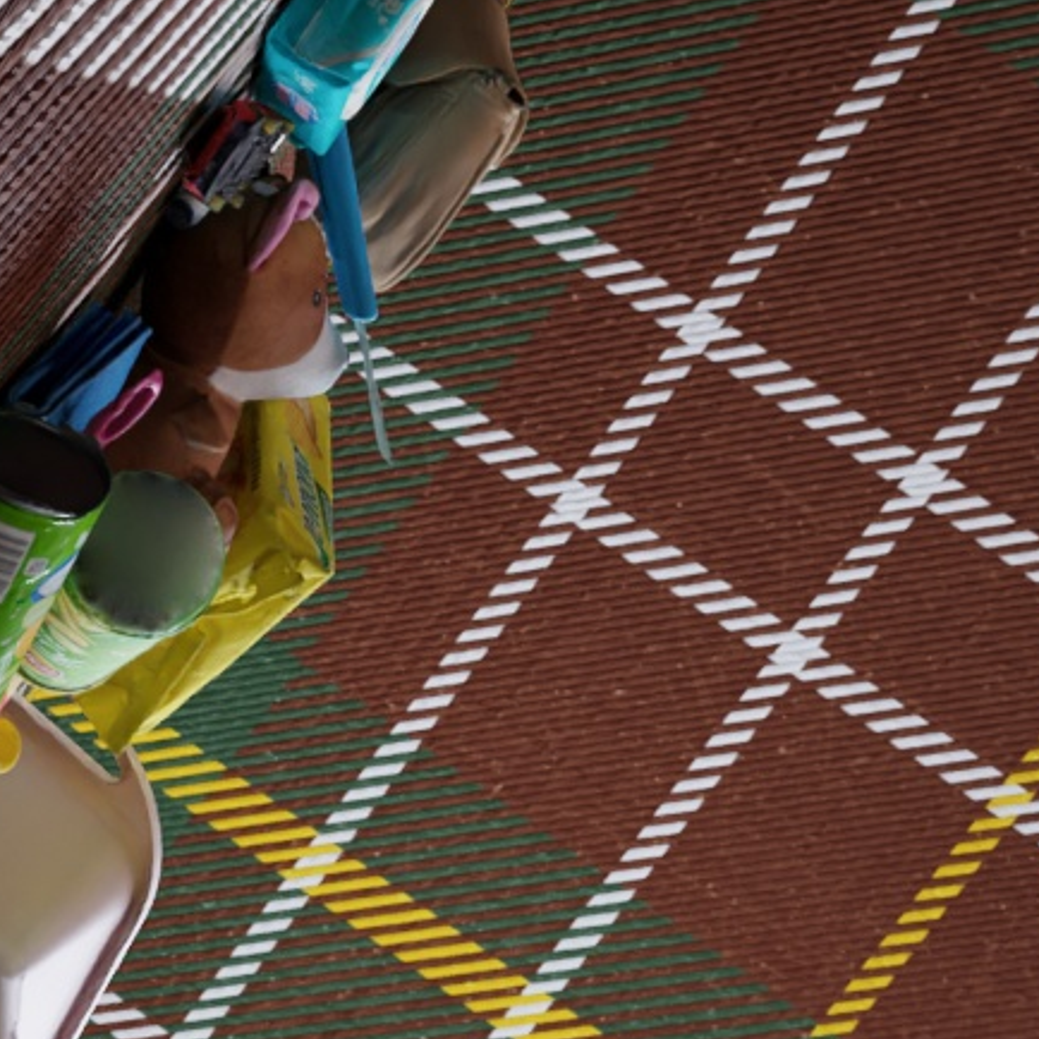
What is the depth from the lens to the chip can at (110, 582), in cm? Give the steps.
Edges: (182, 480), (73, 694)
Actual size parallel to the image plane ≈ 10.9 cm
Size in the image = √((182 − 73)² + (694 − 480)²) = 240 px
Focal length ≈ 2200 px
Distance from the camera = focal length × actual size / size in the image = 2200 × 10.9 / 240 = 99.9 cm
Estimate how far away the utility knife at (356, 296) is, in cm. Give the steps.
Edges: (328, 145), (384, 463)
Actual size parallel to the image plane ≈ 16.2 cm
Size in the image = √((384 − 328)² + (463 − 145)²) = 323 px
Distance from the camera = focal length × actual size / size in the image = 2200 × 16.2 / 323 = 110.3 cm
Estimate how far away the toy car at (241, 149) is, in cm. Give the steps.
Edges: (267, 108), (201, 215)
Actual size parallel to the image plane ≈ 5.6 cm
Size in the image = √((267 − 201)² + (215 − 108)²) = 126 px
Distance from the camera = focal length × actual size / size in the image = 2200 × 5.6 / 126 = 97.8 cm
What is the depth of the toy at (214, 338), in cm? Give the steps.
Edges: (300, 183), (223, 528)
Actual size parallel to the image plane ≈ 17.7 cm
Size in the image = √((300 − 223)² + (528 − 183)²) = 353 px
Distance from the camera = focal length × actual size / size in the image = 2200 × 17.7 / 353 = 110.3 cm
